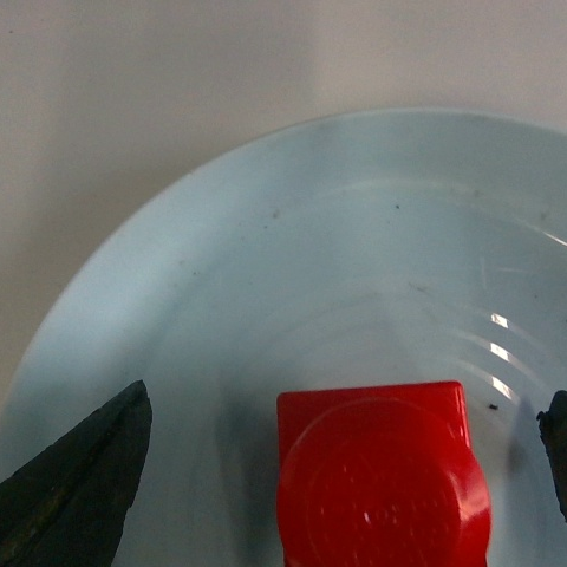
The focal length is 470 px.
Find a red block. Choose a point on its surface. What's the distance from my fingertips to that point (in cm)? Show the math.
Where the fingertips would meet: pixel (347, 399), depth ≈ 10.1 cm
Red block: pixel (380, 477), depth ≈ 6.8 cm
Forward = object depth - fingertip depth = 6.8 - 10.1 = -3.3 cm
Right of the fingertips ≈ 0.2 cm
Down from the fingertips ≈ 0.4 cm
Distance = √(forward² + right² + down²) = √((-3.3)² + 0.2² + 0.4²) = 3.3 cm
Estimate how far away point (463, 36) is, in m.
0.137
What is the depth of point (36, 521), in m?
0.063
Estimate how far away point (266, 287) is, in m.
0.121
